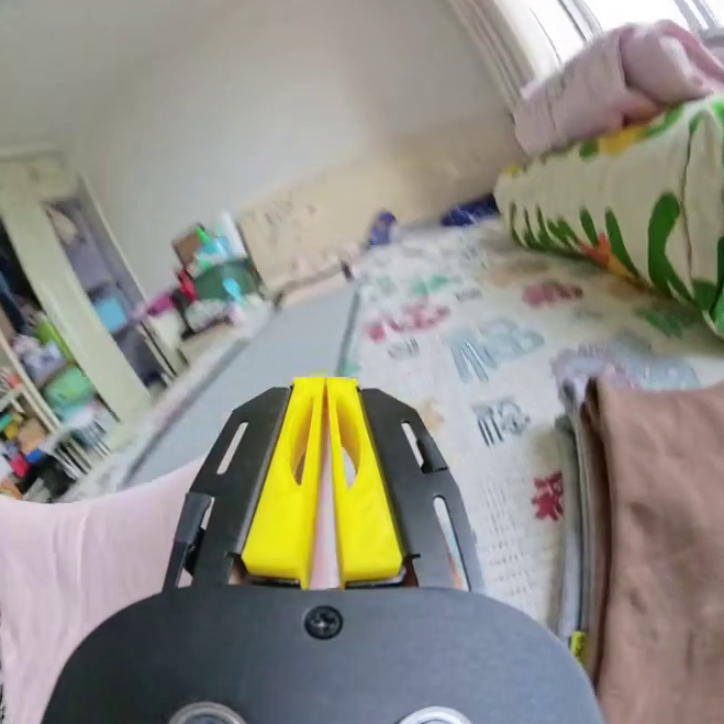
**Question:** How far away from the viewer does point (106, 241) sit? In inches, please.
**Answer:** The depth is 127.8in.

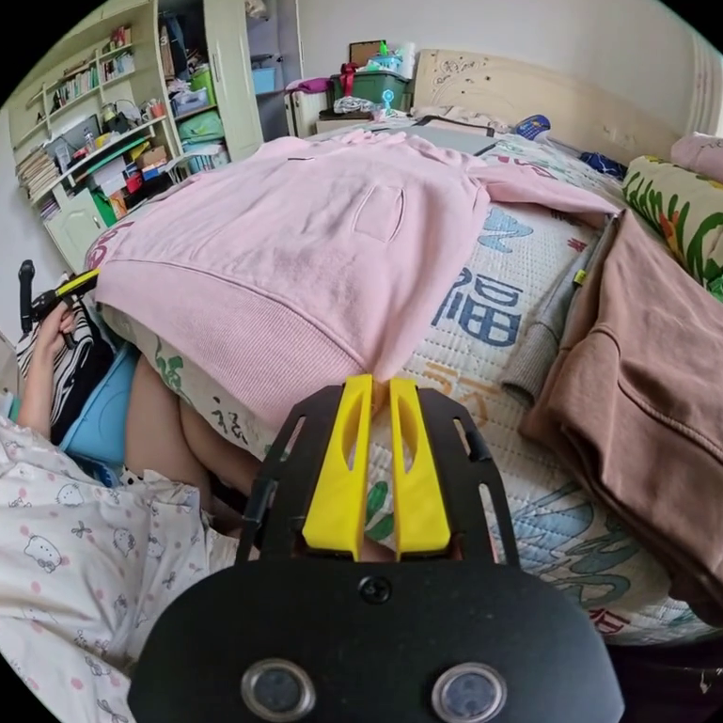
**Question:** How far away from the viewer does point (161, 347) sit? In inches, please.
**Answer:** The depth is 18.5in.

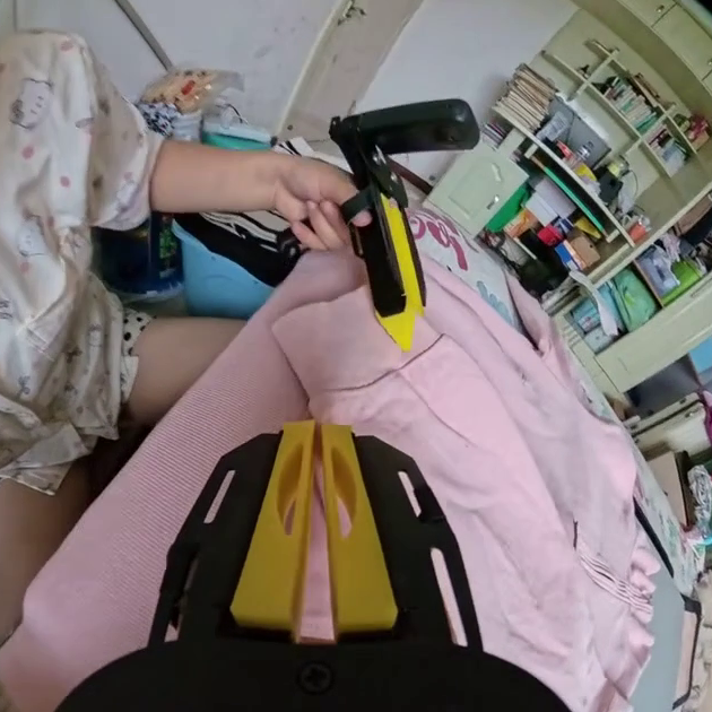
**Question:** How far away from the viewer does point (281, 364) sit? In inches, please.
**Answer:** The depth is 16.0in.

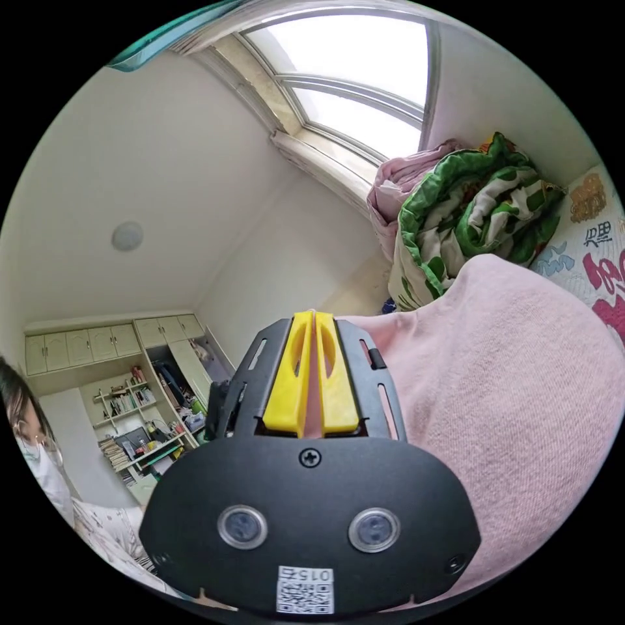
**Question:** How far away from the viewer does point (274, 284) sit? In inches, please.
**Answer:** The depth is 164.3in.

